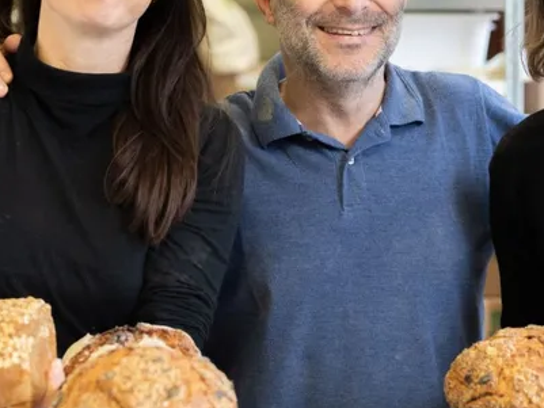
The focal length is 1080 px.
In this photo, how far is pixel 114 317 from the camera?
1.42 meters

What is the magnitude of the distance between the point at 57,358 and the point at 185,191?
29cm

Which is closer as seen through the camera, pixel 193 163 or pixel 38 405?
pixel 38 405

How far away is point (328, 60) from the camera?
1681 millimetres

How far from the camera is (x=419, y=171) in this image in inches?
67.4

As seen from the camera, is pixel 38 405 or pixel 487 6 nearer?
pixel 38 405

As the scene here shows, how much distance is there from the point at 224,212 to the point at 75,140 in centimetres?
23

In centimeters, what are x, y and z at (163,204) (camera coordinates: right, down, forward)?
(-14, 0, 143)

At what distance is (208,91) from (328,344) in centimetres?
42

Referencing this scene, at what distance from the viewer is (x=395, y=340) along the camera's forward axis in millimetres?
1639

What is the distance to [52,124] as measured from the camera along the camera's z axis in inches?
57.6

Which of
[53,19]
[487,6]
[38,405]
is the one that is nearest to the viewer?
[38,405]

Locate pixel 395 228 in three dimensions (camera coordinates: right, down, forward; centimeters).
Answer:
(19, 4, 167)

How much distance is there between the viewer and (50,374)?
1.23 meters

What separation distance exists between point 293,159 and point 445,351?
1.25 feet

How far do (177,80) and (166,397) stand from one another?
50 cm

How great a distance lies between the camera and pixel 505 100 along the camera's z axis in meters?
1.90

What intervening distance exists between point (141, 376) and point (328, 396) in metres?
0.49

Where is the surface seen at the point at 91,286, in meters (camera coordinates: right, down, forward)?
(-0.23, 0.11, 1.40)

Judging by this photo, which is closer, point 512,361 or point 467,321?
point 512,361

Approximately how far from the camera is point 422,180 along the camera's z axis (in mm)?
1709

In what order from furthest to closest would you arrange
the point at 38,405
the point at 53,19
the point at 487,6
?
the point at 487,6 → the point at 53,19 → the point at 38,405

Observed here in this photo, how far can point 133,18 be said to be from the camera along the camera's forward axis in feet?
4.77
